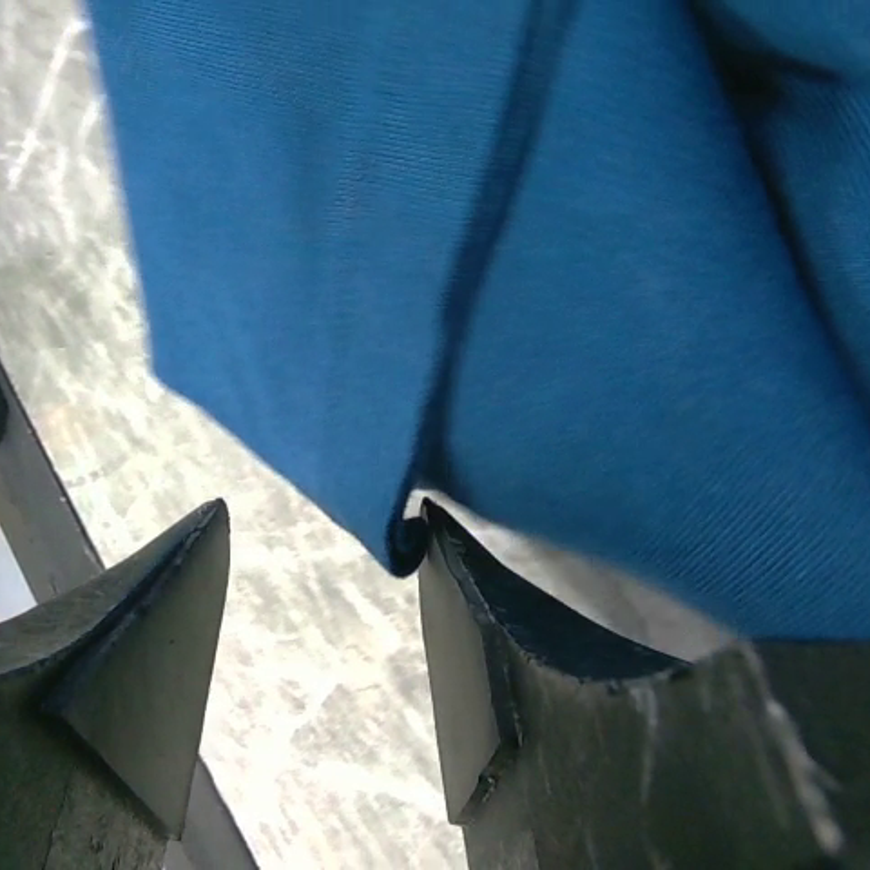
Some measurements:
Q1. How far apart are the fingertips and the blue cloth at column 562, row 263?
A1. roughly 3.2in

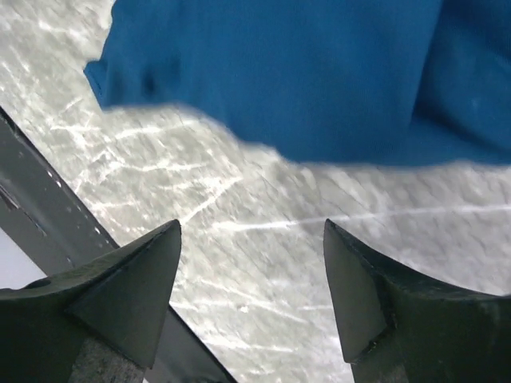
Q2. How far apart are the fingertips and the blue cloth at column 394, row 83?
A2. roughly 3.8in

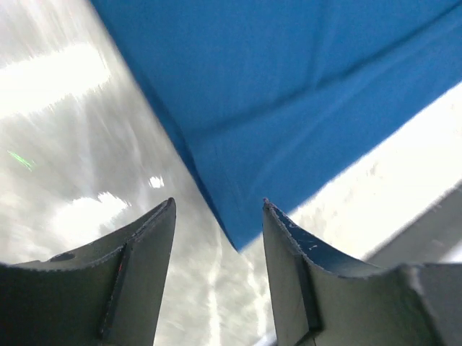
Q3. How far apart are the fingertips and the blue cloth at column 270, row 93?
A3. roughly 5.8in

